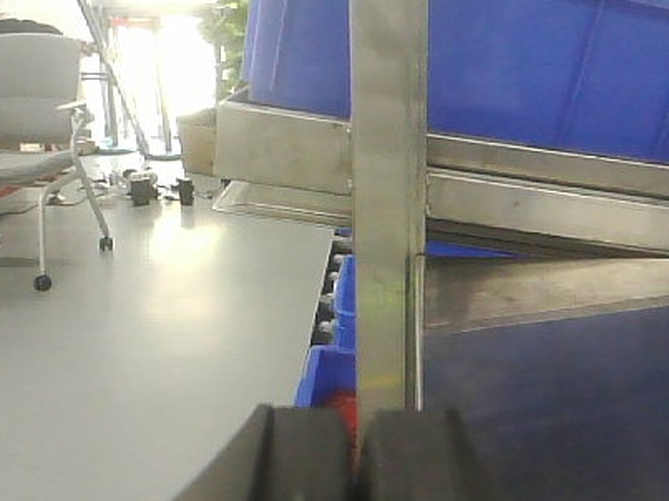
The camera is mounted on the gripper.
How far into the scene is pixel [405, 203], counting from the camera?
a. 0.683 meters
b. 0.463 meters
a
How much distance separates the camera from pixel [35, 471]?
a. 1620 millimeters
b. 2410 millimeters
a
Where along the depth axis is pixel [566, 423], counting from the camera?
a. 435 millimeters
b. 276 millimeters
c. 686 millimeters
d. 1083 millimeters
a
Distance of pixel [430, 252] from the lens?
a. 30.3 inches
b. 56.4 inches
a
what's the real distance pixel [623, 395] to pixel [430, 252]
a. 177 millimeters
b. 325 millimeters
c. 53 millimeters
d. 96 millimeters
b
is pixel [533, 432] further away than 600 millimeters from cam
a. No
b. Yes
a
